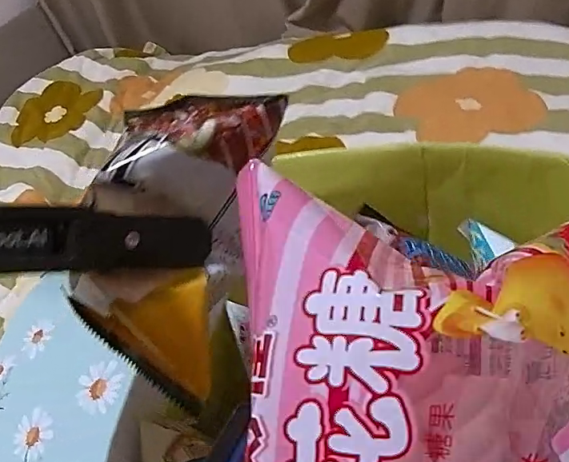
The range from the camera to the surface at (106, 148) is 122.5 cm.
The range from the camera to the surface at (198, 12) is 154.5 cm.
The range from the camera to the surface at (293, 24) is 139.9 cm.
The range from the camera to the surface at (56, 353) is 47.5 cm.
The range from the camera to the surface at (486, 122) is 80.4 cm.
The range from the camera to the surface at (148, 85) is 141.8 cm.
